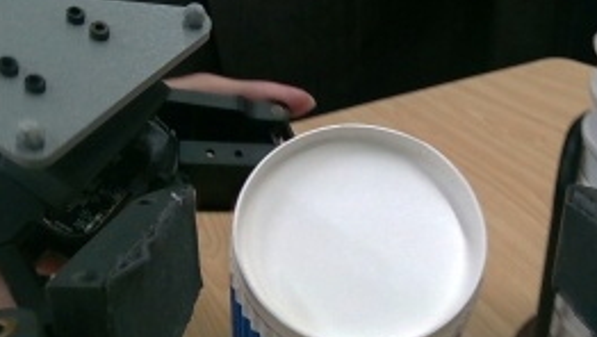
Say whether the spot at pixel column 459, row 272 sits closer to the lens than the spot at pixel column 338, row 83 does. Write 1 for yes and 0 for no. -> 1
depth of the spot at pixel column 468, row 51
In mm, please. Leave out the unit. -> 1483
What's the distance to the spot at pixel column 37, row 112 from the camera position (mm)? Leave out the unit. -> 117
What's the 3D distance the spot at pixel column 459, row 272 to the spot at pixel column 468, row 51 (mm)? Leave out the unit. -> 1496
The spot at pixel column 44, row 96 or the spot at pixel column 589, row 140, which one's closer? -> spot at pixel column 44, row 96
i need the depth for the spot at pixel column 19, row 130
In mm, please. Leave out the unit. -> 113
